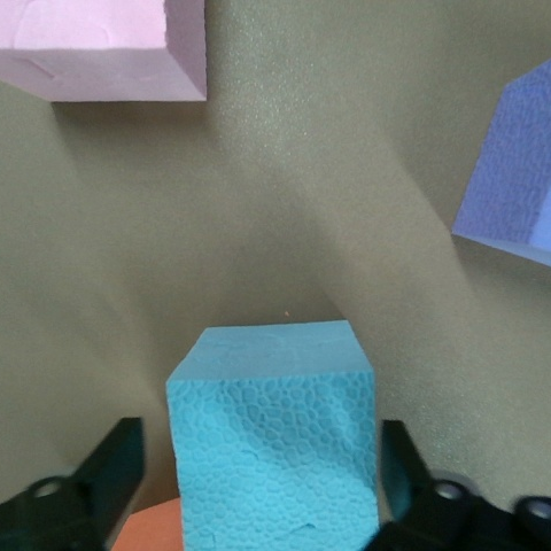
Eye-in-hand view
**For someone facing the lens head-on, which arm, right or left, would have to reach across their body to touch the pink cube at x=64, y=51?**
left

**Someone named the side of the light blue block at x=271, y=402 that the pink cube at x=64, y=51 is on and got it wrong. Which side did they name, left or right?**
right

